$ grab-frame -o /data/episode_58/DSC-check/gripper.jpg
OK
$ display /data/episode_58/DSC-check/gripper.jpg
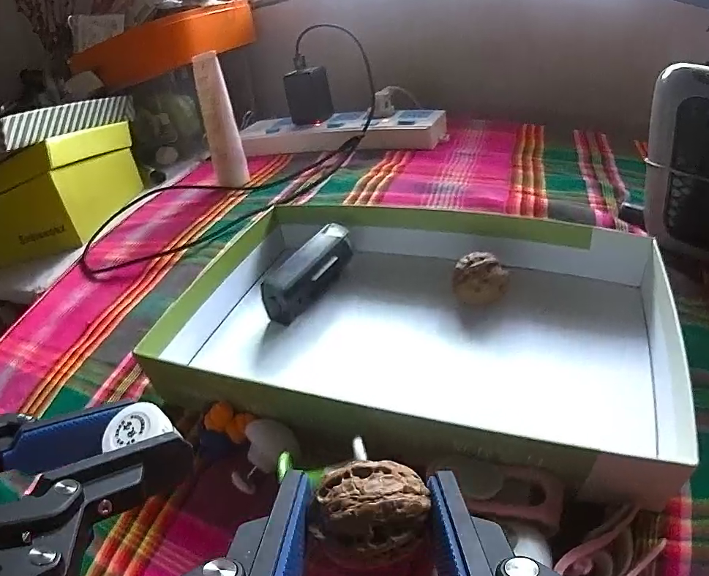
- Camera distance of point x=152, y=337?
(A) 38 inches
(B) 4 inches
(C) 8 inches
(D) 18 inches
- C
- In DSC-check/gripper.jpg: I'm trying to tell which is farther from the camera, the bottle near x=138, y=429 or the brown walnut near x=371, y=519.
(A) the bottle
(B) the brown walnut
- A
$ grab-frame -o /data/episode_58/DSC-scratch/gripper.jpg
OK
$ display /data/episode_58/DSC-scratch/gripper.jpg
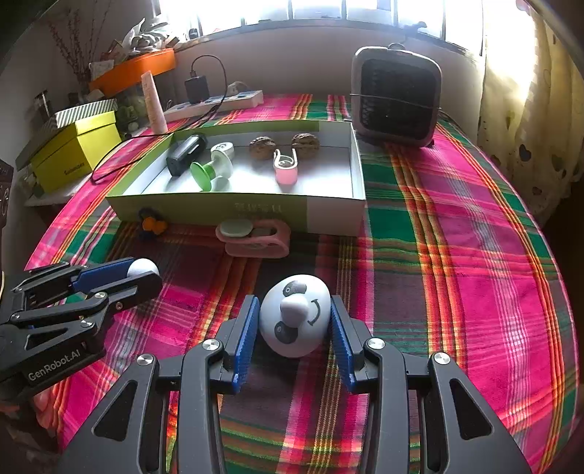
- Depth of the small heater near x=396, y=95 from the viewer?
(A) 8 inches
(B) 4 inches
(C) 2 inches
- A
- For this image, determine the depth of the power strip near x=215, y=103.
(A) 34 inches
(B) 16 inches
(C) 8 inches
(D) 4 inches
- B
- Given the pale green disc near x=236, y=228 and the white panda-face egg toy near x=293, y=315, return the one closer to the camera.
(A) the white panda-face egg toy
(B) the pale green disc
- A
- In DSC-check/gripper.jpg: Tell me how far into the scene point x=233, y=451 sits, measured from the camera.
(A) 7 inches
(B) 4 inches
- A
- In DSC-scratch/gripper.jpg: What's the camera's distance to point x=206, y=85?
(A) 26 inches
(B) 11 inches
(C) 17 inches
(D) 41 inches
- C
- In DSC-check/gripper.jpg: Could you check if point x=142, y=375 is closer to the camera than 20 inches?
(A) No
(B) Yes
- B
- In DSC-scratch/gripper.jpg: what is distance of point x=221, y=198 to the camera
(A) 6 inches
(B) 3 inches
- A
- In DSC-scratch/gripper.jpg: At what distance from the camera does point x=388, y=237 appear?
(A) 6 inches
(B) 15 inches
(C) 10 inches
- A
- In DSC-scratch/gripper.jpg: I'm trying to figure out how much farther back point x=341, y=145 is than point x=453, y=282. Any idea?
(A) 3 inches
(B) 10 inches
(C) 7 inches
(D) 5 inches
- D
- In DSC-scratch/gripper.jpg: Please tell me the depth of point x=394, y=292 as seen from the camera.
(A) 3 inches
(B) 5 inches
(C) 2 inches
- B
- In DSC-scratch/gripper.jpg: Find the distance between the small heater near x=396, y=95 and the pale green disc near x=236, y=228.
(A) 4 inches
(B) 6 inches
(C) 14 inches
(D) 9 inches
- D
